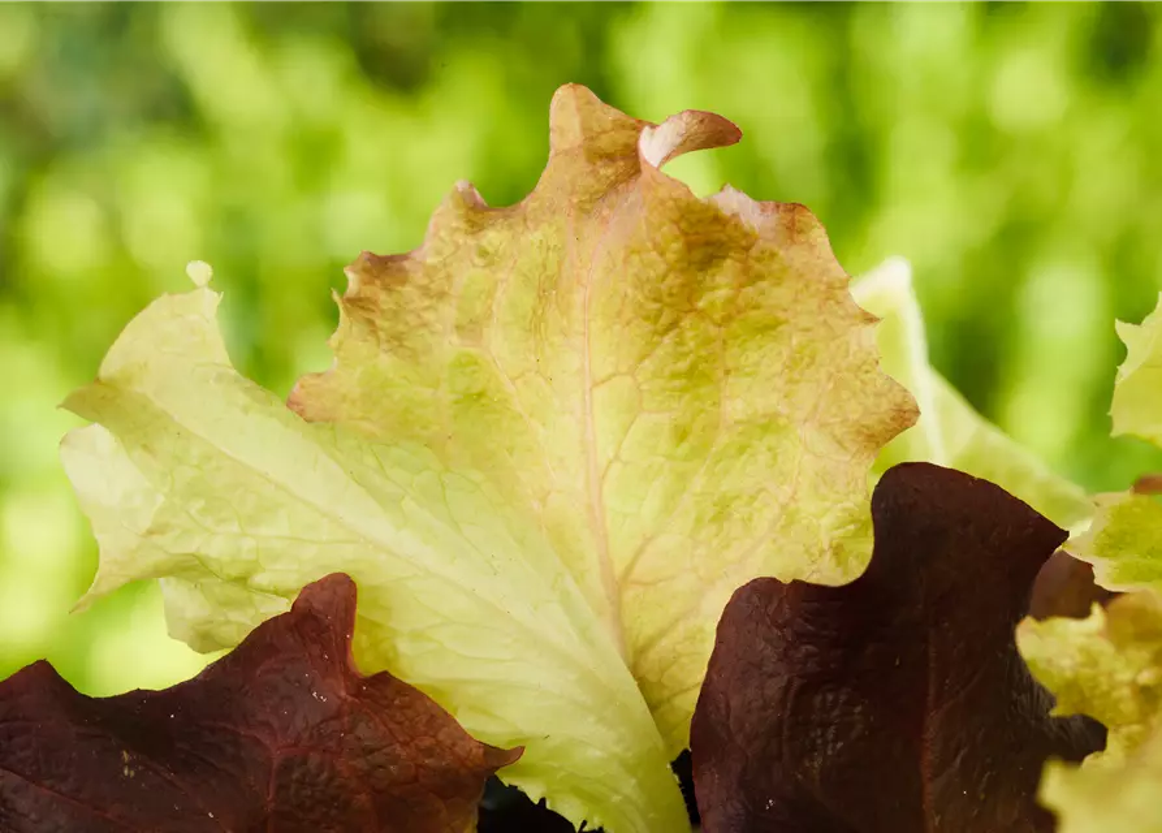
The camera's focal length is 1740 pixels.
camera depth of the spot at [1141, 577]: 20.7 centimeters
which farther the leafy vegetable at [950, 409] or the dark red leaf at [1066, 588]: the leafy vegetable
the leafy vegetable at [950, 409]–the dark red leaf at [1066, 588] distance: 6.9 centimeters
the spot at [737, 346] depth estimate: 22.2 centimeters
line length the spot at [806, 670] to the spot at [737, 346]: 4.2 centimeters
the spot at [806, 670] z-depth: 20.7 centimeters
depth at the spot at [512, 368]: 22.6 centimeters
